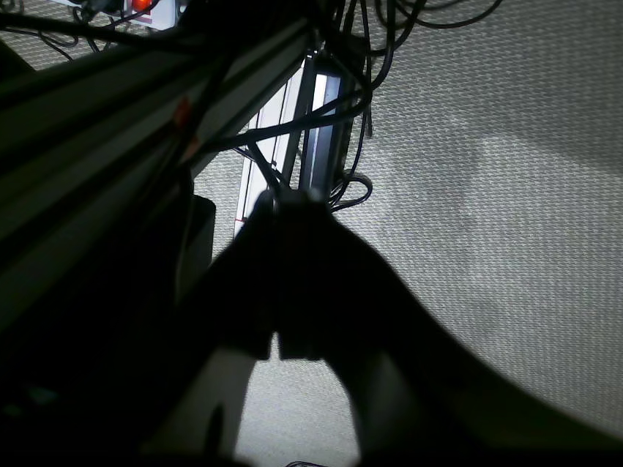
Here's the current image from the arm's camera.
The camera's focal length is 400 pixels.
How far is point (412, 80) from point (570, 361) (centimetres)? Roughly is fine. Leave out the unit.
58
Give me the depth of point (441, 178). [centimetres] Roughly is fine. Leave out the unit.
58
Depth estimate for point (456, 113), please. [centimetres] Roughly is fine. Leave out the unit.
53
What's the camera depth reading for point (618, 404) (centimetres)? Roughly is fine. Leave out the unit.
77
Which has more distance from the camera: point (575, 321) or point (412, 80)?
point (575, 321)
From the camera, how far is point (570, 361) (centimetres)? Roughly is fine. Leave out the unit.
73
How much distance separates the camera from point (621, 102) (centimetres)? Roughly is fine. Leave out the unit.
49
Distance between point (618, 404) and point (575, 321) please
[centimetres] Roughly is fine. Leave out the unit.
24
